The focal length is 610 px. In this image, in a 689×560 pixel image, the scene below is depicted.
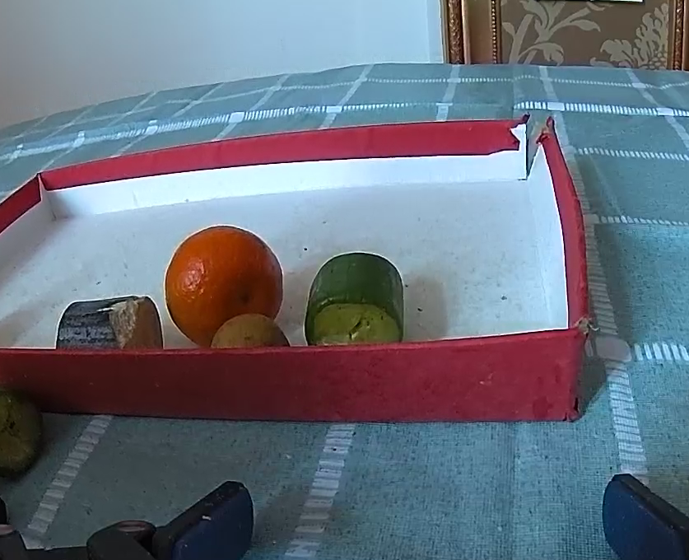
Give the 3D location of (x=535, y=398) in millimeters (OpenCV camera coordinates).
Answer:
(53, 32, 163)

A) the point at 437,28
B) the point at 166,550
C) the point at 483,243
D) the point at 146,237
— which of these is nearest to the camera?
the point at 166,550

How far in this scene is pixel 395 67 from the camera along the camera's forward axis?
0.599m

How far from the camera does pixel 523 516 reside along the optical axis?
0.143 metres

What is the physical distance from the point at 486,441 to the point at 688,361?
0.257 feet

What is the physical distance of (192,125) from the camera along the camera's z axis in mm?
516

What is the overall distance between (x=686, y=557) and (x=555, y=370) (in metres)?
0.080

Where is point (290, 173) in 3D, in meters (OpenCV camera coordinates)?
(-0.030, -0.058, 0.333)

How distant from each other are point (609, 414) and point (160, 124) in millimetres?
476

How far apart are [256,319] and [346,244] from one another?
92 mm

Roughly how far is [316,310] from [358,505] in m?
0.063

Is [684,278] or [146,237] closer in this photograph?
[684,278]

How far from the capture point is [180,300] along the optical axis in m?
0.204

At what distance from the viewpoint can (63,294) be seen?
27.8 centimetres

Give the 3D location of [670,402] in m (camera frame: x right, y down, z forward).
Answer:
(0.099, 0.036, 0.167)

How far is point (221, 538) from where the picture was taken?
0.109 m

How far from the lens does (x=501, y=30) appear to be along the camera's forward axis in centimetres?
77.0

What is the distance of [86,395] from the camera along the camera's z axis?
192mm

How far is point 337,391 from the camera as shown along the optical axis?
17.2 cm

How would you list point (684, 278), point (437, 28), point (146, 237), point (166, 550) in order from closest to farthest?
point (166, 550)
point (684, 278)
point (146, 237)
point (437, 28)

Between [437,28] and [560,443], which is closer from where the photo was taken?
[560,443]

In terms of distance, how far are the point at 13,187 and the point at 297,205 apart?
30.2cm
